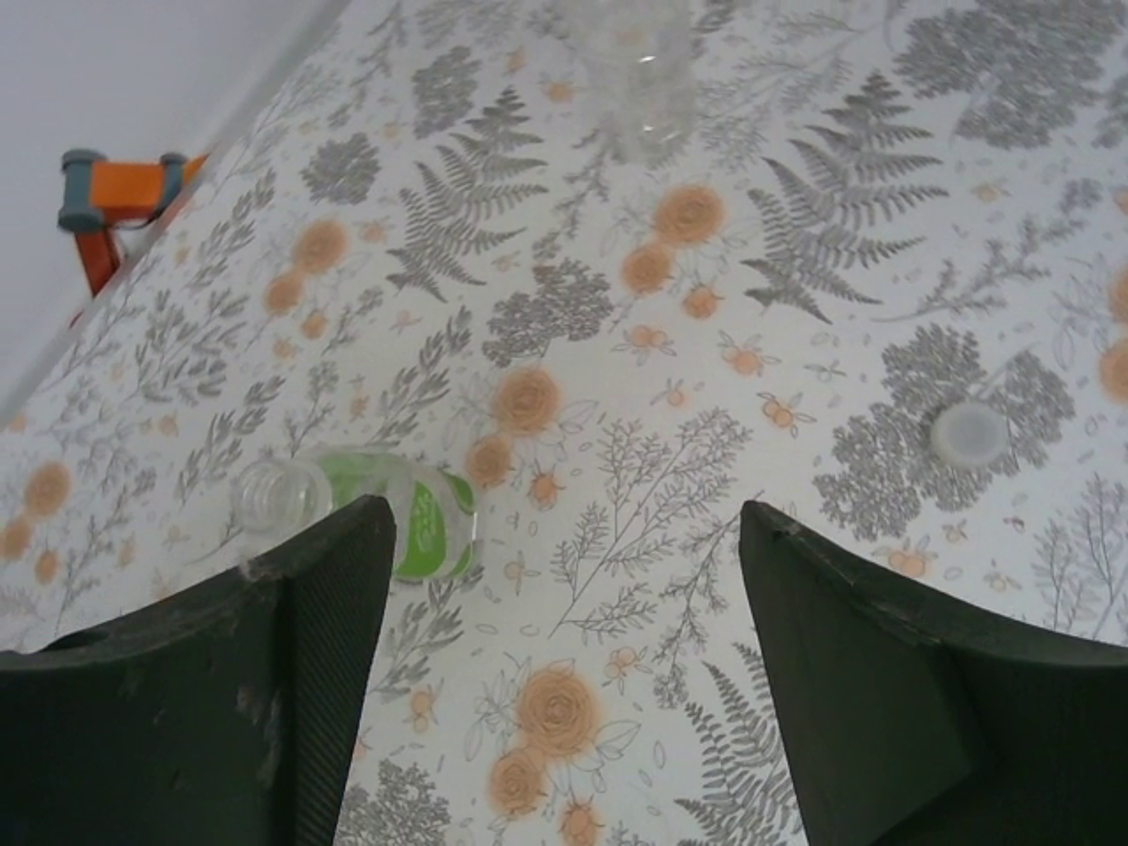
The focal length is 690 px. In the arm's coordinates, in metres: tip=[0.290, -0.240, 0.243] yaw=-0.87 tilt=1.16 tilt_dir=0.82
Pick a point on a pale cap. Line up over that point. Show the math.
Pale cap: pixel (972, 432)
Where the gripper would land: (681, 576)
Error right in the picture ~ 0.144 m
Error up in the picture ~ 0.065 m
Picture right, in the arm's axes = (cos(yaw), sin(yaw)) = (cos(-0.87), sin(-0.87)) = (0.645, -0.764)
Picture up, in the arm's axes = (-sin(yaw), cos(yaw)) = (0.764, 0.645)
Move = error right * picture right + error up * picture up = 0.144 * (0.645, -0.764) + 0.065 * (0.764, 0.645) = (0.143, -0.068) m
New position = tip + move = (0.290, -0.240) + (0.143, -0.068) = (0.433, -0.308) m
Distance to move = sqrt(0.143**2 + (-0.068)**2) = 0.158 m
Already lined up (within 0.02 m)? 0.158 >= 0.02, so no
